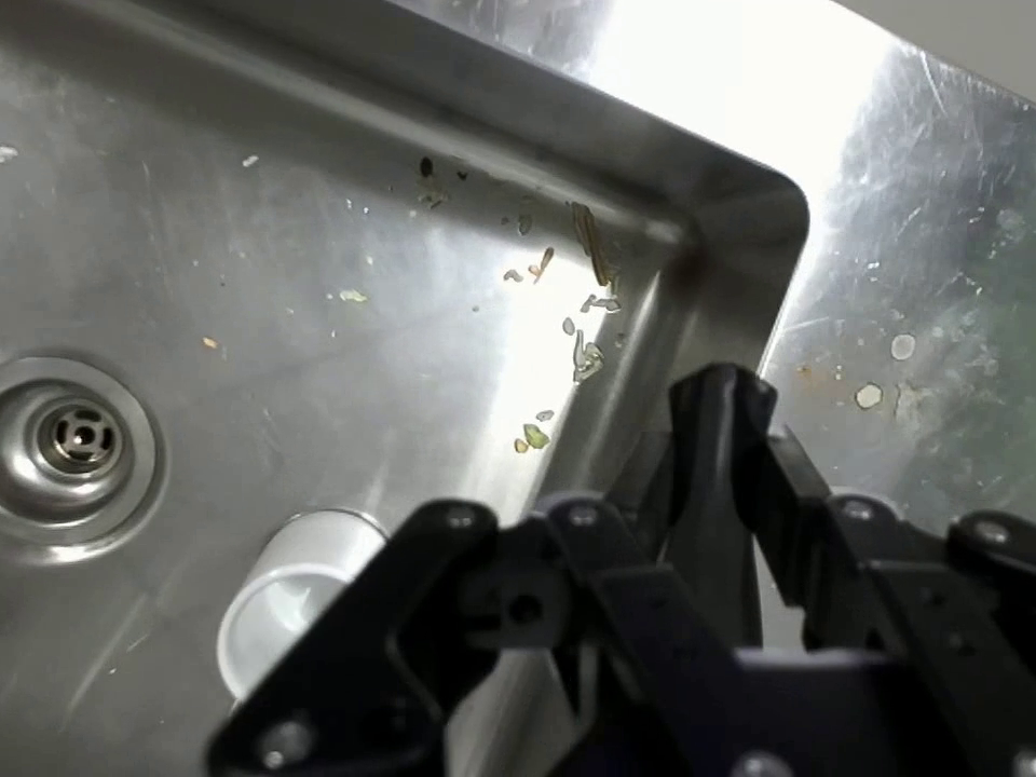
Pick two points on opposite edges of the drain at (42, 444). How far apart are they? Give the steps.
True span ≈ 12.1 cm
Endpoints: (42, 357), (42, 561)
Span in pixels = 561 - 357 = 204 px
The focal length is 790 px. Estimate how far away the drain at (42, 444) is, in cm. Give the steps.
Distance from the camera = focal length · true span / span in pixels = 790 · 12.1 / 204 = 46.9 cm
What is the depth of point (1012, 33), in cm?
111.3
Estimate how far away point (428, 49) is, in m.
0.360
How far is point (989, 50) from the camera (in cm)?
110.6
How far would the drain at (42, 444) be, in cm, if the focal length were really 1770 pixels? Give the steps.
Distance from the camera = focal length · true span / span in pixels = 1770 · 12.1 / 204 = 105.0 cm
